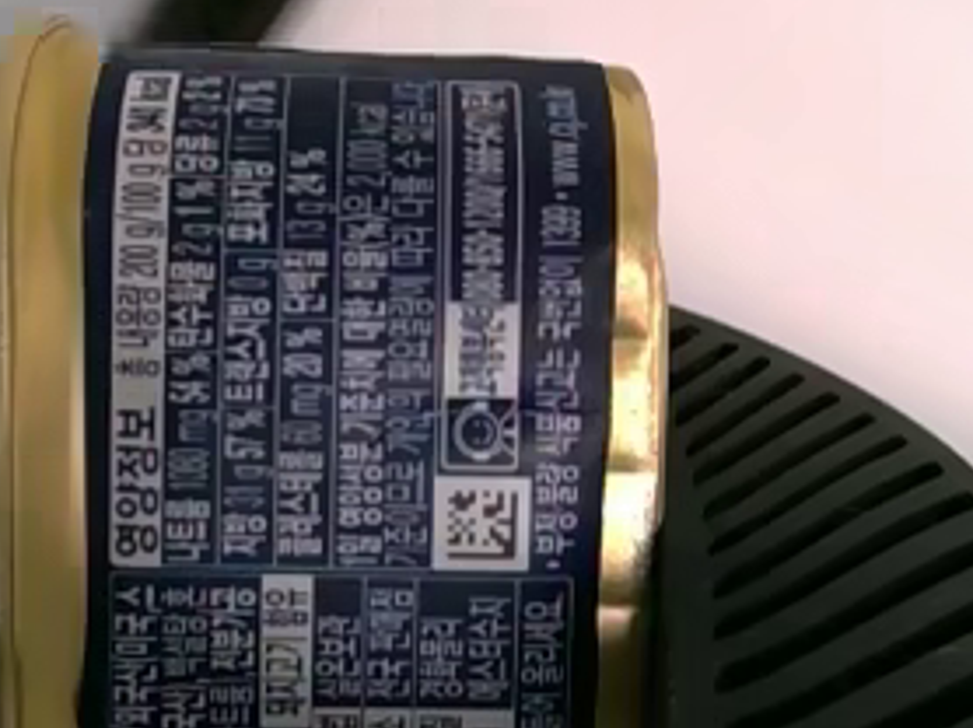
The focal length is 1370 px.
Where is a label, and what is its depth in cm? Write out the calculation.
Position in the image: (344, 264)
Opposite edges: (89, 611), (593, 615)
Span in the image = sqrt((593 - 89)**2 + (615 - 611)**2) = 504 px
Physical span ~ 3.5 cm
Distance from the camera = focal length * physical span / span in the image = 1370 * 3.5 / 504 = 9.5 cm
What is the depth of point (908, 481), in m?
0.10
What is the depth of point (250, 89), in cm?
9.6
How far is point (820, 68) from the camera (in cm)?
47.2
